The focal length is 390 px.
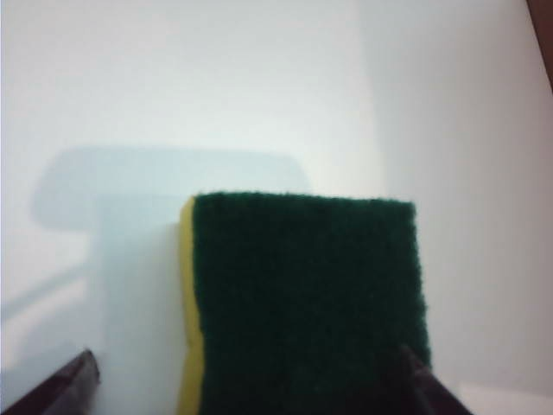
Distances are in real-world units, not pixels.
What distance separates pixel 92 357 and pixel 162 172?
0.056 meters

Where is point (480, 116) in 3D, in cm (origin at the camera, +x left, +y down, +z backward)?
(-9.6, -4.5, -19.2)

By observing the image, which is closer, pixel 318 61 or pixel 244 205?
pixel 244 205

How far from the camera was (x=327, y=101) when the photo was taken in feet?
0.519

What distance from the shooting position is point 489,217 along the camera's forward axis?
178 millimetres

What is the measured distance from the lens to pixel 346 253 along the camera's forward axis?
11.2 cm

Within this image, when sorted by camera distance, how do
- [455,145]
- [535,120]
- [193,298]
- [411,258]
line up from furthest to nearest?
[535,120], [455,145], [411,258], [193,298]

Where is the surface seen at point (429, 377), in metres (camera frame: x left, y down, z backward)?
(-0.033, 0.038, -0.089)

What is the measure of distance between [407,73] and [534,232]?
96 mm

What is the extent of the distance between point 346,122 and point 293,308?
86 mm

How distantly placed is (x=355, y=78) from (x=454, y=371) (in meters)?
0.123

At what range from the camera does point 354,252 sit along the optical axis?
0.370 feet

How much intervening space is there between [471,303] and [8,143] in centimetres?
17.2

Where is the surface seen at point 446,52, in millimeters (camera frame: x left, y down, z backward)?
(-80, -77, -194)

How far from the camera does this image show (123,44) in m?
0.130

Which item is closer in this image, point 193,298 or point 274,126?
point 193,298

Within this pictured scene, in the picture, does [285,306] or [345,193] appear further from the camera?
[345,193]

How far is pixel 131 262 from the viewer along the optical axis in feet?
0.378

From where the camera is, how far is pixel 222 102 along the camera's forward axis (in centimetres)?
13.9

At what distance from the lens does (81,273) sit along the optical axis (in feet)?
0.360

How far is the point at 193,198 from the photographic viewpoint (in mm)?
99

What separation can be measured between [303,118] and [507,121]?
0.381 feet

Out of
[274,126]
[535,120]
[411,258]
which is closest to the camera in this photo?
[411,258]
